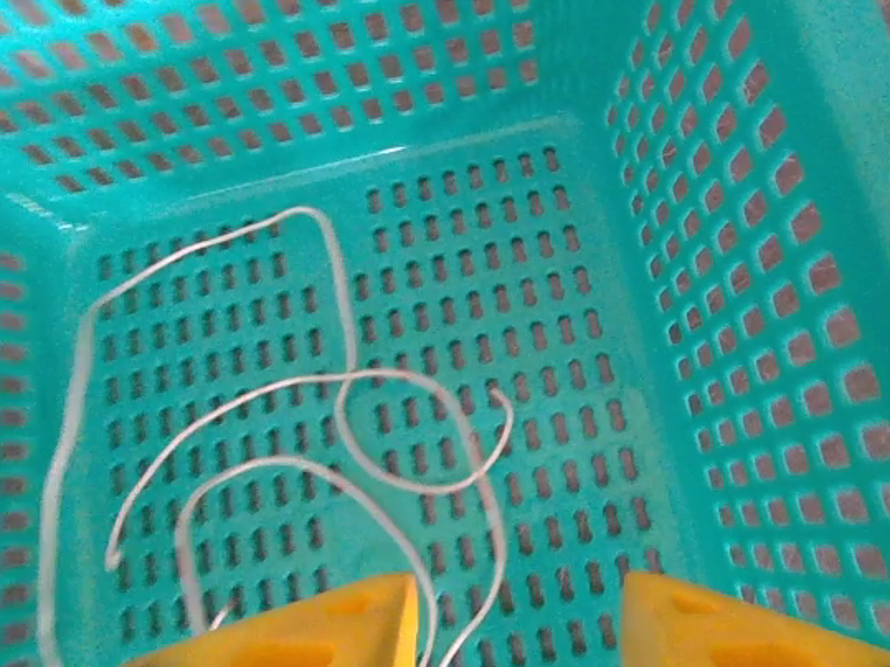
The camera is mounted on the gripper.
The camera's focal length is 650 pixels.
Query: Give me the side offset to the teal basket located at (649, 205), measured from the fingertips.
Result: 3.8 cm to the right.
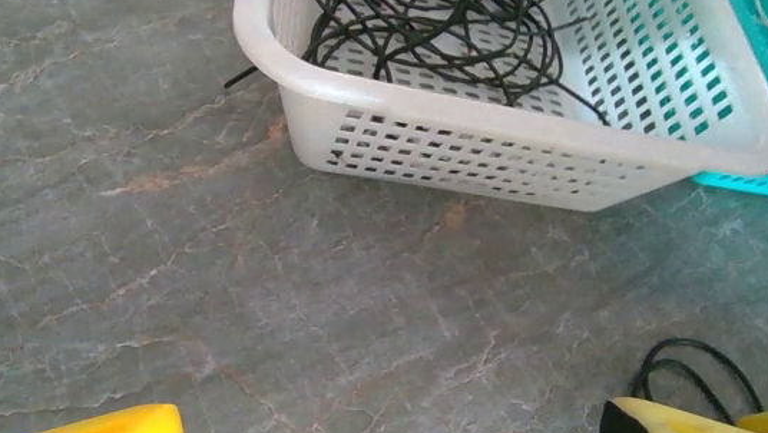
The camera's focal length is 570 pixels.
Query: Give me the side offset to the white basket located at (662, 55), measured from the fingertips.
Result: 16.5 cm to the right.
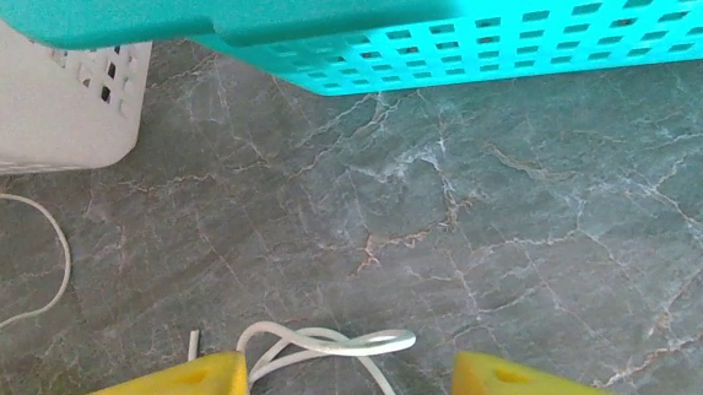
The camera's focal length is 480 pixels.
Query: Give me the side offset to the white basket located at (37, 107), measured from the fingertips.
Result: 9.7 cm to the left.
